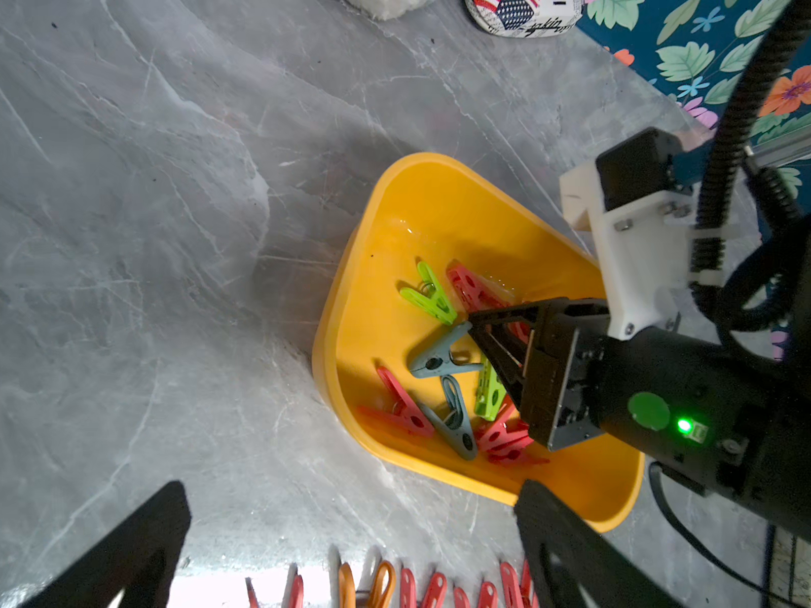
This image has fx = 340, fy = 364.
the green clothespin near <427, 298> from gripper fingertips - 0.17 metres
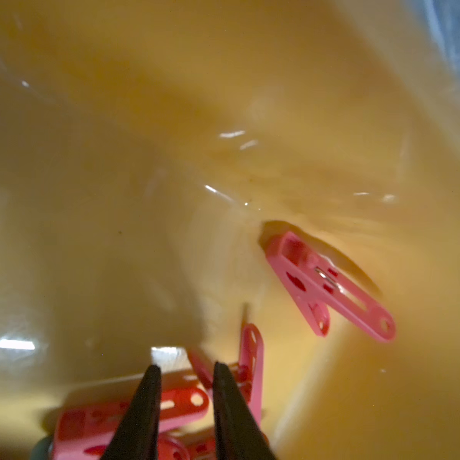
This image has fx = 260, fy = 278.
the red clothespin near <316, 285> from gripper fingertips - 0.06 metres
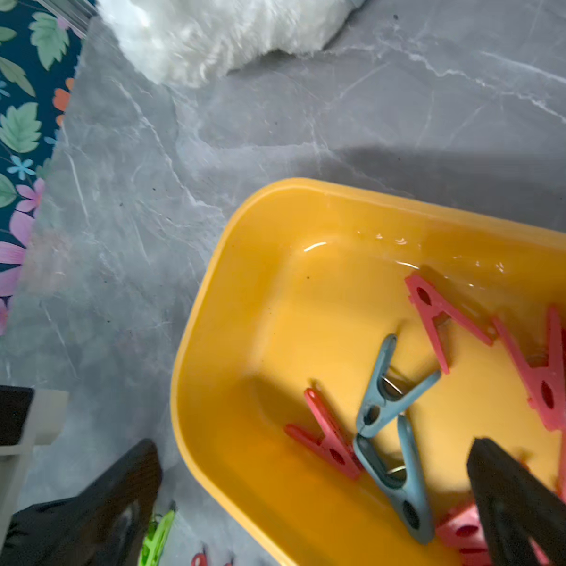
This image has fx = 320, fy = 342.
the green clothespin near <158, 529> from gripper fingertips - 0.24 metres
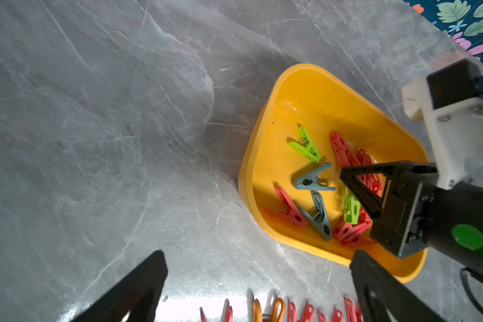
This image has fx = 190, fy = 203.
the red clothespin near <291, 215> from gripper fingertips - 0.13 metres
